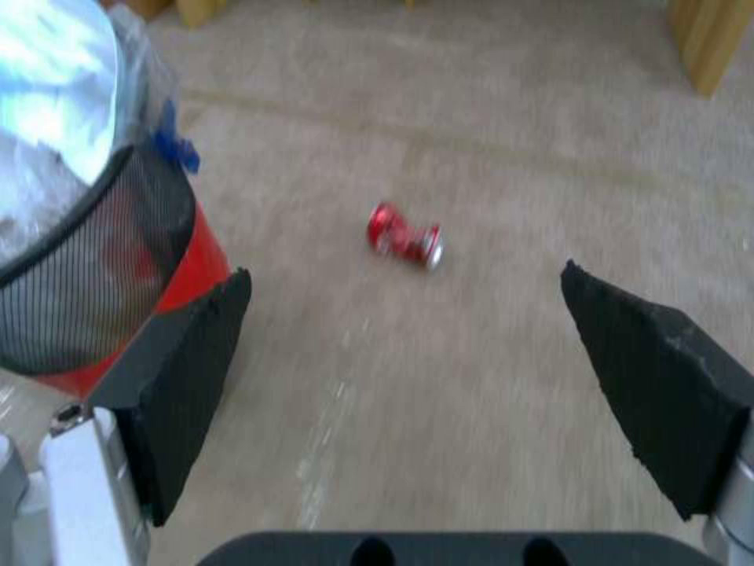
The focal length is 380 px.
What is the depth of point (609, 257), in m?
0.605
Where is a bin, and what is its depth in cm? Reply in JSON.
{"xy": [103, 260], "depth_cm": 27.1}
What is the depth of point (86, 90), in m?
0.265
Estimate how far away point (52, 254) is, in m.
0.246
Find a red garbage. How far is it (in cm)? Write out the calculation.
Pixel: (404, 235)
Edge pixels: (368, 222), (443, 248)
Apparent span = √((443 − 368)² + (248 − 222)²) = 79 px
Real span ≈ 12.1 cm
Distance from the camera = focal length × real span / apparent span = 380 × 12.1 / 79 = 58.2 cm
